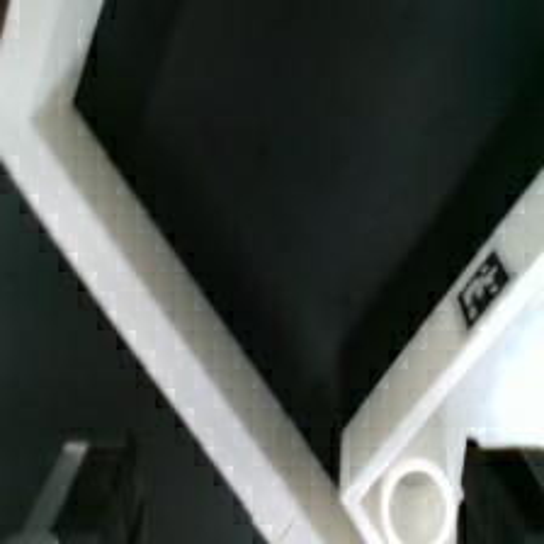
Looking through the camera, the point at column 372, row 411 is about 19 centimeters away.
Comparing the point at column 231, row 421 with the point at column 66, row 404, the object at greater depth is the point at column 66, row 404.
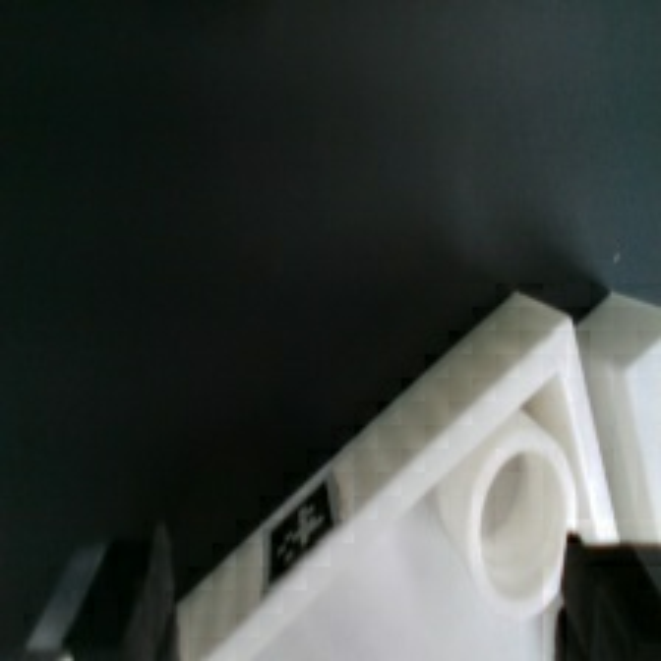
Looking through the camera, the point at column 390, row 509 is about 13 centimeters away.
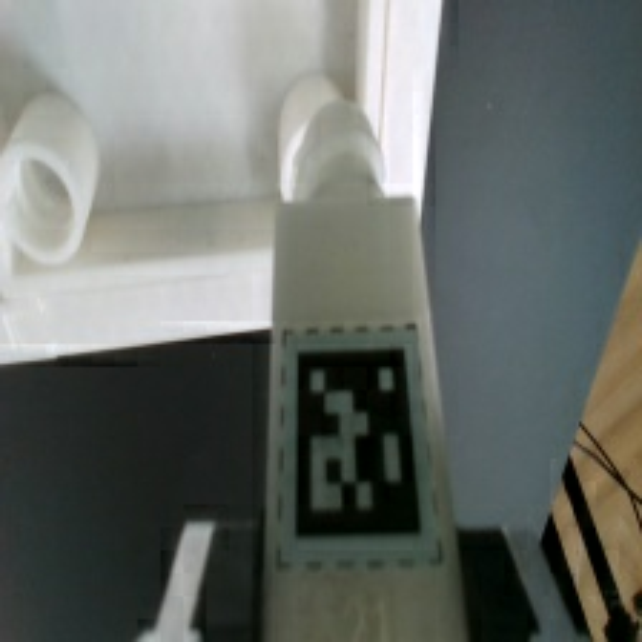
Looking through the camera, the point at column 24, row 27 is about 18 centimeters away.
